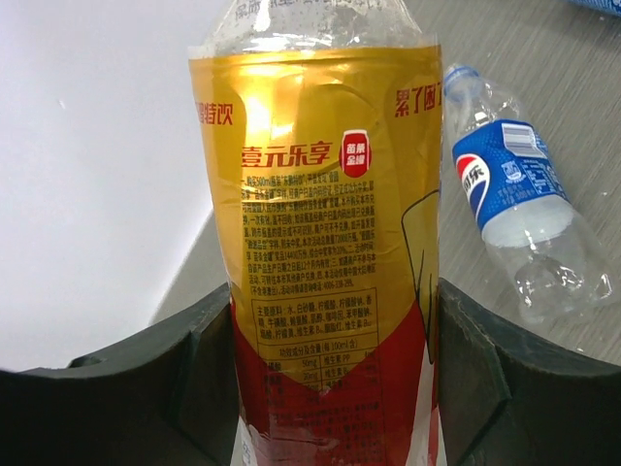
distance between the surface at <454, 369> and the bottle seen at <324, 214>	5.2 cm
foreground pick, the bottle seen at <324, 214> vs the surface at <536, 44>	the bottle seen at <324, 214>
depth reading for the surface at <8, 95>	52.2 cm
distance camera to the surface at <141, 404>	6.8 cm
